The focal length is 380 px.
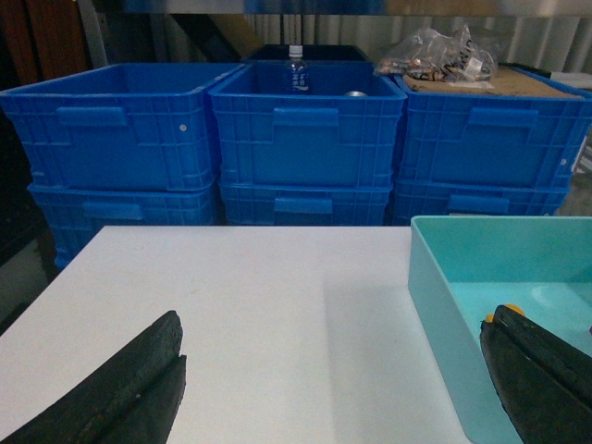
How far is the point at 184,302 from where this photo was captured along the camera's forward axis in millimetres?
478

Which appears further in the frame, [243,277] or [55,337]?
[243,277]

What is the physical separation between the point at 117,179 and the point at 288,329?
40.0cm

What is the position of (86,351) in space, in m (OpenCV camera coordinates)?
(-0.238, 0.131, 0.408)

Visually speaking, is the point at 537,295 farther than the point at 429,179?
No

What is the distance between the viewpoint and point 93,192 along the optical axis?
0.628 m

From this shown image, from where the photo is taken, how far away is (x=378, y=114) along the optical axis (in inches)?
23.30

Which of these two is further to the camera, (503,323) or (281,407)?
(281,407)

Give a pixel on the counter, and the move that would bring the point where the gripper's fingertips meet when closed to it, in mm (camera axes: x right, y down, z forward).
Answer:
[259,314], offset (-64, 79, 356)

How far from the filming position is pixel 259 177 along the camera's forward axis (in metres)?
0.656

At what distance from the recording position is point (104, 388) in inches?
2.90

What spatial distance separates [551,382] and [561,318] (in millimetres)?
452

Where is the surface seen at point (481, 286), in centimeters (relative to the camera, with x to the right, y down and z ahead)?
(23.4, 7.2, 49.4)

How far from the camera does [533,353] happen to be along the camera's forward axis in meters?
0.083

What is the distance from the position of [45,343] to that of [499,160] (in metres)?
0.720

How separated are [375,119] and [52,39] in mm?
770

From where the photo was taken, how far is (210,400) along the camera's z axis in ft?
1.161

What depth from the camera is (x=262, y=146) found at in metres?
0.626
